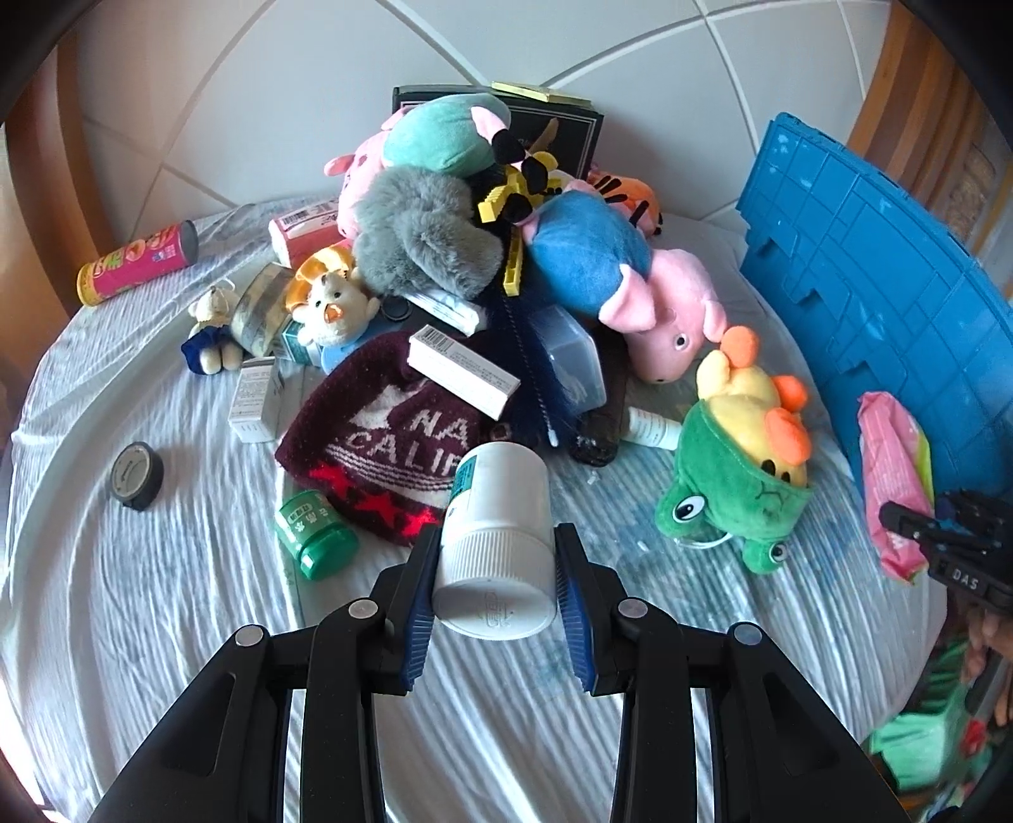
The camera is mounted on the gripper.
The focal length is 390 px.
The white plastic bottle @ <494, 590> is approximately 31 mm in width.
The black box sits 415 mm from the camera.
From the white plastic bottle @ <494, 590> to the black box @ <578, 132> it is 568 mm.
